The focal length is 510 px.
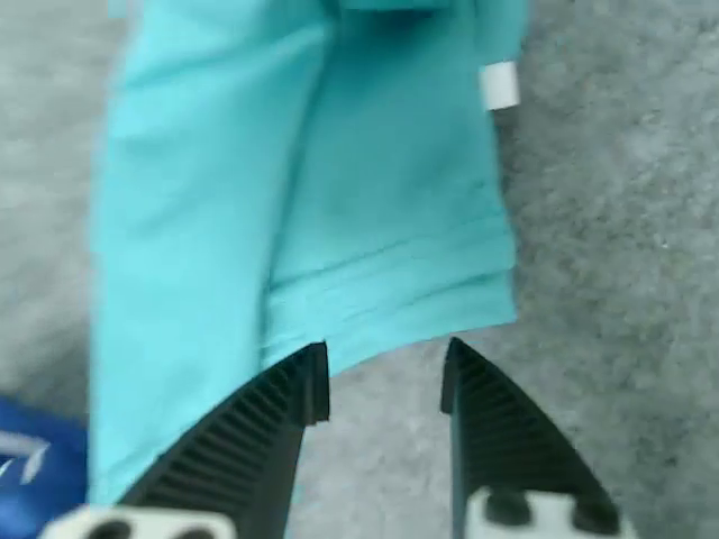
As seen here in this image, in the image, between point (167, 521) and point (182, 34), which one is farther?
point (182, 34)

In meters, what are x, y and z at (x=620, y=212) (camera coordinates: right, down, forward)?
(0.091, -0.020, 0.176)

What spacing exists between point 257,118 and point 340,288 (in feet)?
0.228

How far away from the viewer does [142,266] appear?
0.202m

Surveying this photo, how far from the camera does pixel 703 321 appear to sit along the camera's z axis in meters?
0.177

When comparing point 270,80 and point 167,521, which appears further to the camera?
point 270,80

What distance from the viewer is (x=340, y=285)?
193 mm

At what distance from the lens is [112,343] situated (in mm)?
209

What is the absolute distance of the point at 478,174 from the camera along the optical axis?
17.8 cm

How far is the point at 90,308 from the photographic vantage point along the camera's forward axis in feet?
0.683

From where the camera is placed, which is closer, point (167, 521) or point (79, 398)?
point (167, 521)

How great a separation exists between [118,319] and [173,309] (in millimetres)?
25

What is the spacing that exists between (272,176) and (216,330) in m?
0.064

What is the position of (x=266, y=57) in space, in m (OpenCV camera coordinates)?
(-0.033, -0.076, 0.181)

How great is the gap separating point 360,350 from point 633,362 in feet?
0.324

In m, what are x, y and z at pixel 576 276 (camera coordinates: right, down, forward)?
(0.078, 0.002, 0.181)

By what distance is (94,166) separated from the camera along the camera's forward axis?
0.200 m

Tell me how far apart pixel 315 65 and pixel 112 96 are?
0.265 ft

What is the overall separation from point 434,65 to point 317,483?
6.51 inches

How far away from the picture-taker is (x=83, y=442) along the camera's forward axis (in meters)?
0.213

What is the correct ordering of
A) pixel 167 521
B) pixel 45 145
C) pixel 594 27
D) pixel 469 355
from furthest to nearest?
pixel 45 145, pixel 594 27, pixel 469 355, pixel 167 521

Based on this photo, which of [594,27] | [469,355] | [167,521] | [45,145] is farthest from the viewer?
[45,145]

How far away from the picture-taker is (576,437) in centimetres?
19.0
